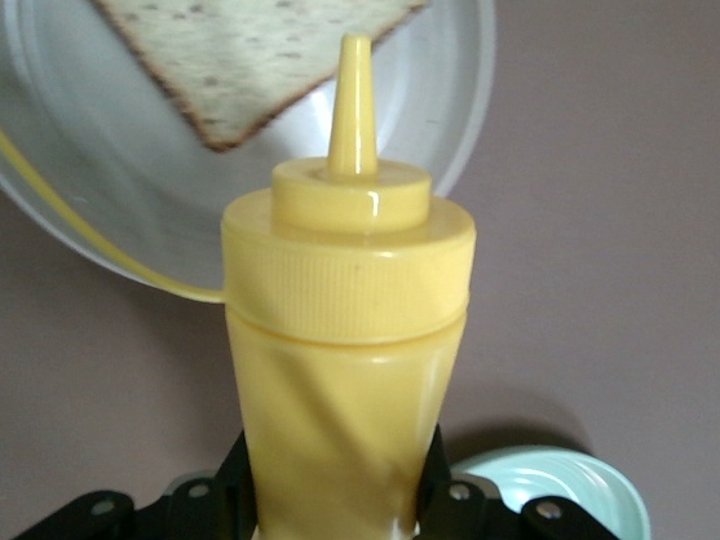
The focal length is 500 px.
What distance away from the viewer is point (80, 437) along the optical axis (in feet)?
0.79

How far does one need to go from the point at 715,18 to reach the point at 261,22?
0.775 feet

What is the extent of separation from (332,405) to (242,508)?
0.153 feet

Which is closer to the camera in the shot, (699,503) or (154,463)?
(154,463)

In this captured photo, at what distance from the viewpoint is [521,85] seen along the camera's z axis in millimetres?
241

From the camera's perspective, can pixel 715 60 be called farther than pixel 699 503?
No

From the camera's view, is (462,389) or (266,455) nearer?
(266,455)

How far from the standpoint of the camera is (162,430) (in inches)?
9.75

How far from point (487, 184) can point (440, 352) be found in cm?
16.2

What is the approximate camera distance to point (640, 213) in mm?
276

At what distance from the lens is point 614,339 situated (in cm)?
29.6

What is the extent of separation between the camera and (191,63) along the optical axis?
188mm

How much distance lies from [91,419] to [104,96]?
147 millimetres

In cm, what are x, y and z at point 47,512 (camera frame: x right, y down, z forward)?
(-15.2, 11.8, 24.6)

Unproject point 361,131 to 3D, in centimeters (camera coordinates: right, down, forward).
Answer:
(0.0, -2.9, 10.5)

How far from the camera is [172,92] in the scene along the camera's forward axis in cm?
19.0

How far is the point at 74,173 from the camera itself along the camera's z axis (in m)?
0.20

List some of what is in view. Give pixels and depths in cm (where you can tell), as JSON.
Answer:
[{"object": "bottle", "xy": [343, 332], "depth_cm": 9.8}, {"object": "thin yellow strand", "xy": [78, 221]}, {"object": "bread", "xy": [239, 29], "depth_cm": 18.8}]
